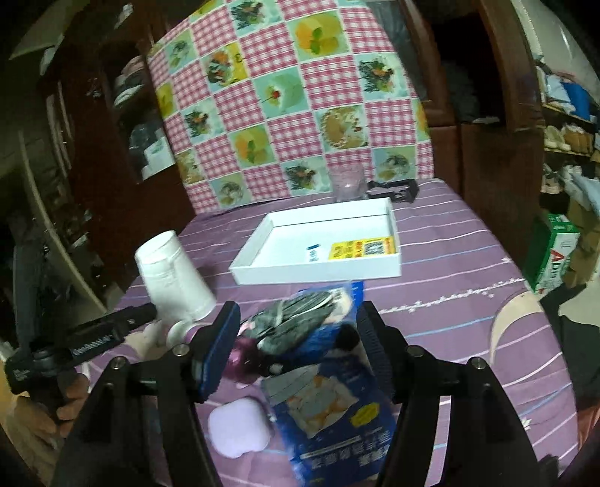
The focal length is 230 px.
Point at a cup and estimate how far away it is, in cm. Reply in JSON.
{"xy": [348, 183], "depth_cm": 45.5}
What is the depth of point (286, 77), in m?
0.43
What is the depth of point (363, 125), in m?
0.48
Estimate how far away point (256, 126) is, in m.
0.54
